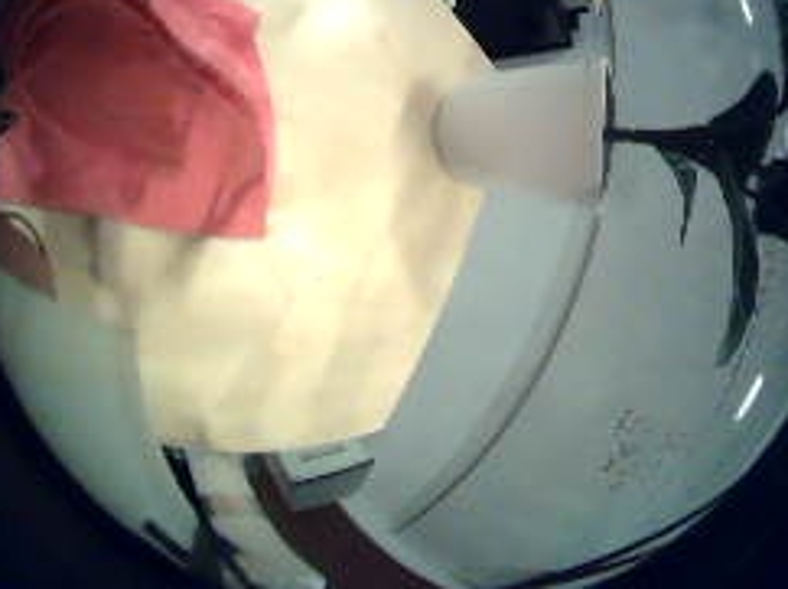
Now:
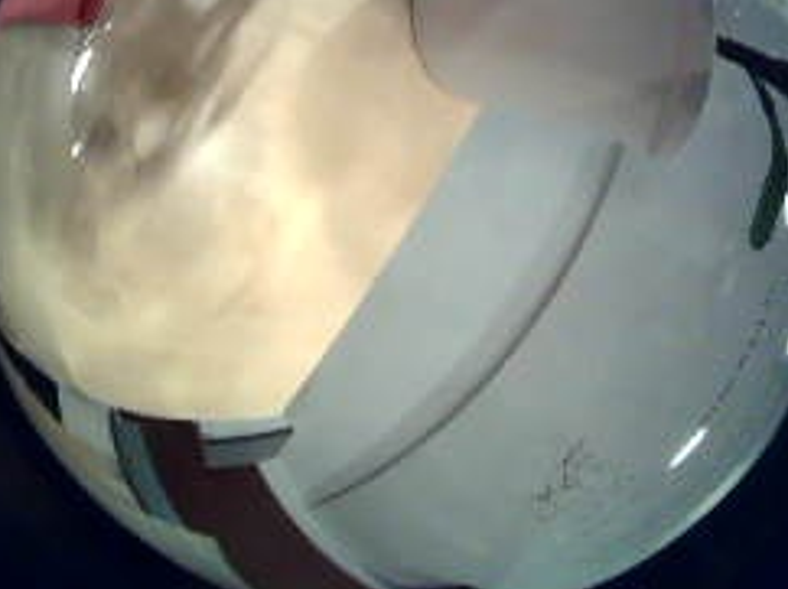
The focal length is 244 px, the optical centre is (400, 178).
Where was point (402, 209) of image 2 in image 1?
[451, 257]
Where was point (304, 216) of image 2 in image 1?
[400, 276]
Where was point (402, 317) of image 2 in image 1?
[458, 338]
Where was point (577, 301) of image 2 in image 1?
[600, 291]
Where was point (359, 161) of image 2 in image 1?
[424, 237]
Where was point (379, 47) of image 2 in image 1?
[424, 173]
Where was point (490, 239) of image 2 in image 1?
[518, 257]
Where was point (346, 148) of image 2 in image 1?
[417, 233]
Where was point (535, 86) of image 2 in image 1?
[515, 184]
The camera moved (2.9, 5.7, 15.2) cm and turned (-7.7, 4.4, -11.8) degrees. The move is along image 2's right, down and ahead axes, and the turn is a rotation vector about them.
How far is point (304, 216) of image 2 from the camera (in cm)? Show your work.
Same point in image 1: (400, 276)
Lens distortion: small
With the camera's turn undone = (400, 276) rotated by (7.7, -4.4, 11.8) degrees = (366, 236)
Disparity in x = 366 - 304 = 62 px
Pixels from centre = 366 - 400 = -34 px
Depth = (focal length * move right - pixels from centre * move ahead) / disparity = (244 * 2.9 - (-34) * 15.2) / 62 = (707.6 - (-516.8)) / 62 = 1224.4 / 62 = 19.7 cm
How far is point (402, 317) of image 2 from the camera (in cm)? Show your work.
Same point in image 1: (458, 338)
Lens distortion: too large to triangulate
Depth ~ 69.7 cm
